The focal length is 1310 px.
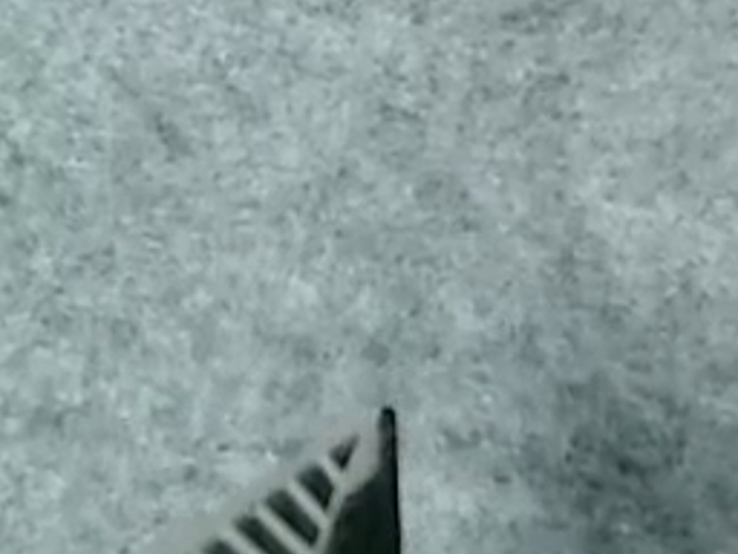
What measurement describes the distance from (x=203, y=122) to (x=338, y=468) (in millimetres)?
68

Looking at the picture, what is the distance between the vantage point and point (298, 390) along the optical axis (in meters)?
0.160

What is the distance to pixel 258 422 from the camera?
0.525ft

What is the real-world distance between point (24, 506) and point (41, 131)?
0.048 metres

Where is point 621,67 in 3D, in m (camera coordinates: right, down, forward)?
(0.032, -0.027, 0.165)

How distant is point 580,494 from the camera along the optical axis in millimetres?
153

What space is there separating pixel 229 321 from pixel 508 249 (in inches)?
1.40

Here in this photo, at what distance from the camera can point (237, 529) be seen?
10.9 centimetres

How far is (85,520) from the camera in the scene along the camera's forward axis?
0.524ft

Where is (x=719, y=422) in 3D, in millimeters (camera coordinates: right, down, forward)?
(41, 17, 153)

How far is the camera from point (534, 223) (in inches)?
6.36

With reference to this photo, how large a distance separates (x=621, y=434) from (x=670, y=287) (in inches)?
0.75

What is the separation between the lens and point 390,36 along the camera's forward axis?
0.561 ft

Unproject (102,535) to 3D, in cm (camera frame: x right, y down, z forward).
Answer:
(-3.1, 3.0, 15.9)

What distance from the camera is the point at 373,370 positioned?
160 millimetres

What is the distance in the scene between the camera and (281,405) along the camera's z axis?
160 mm

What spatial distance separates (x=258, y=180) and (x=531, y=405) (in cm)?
4.5
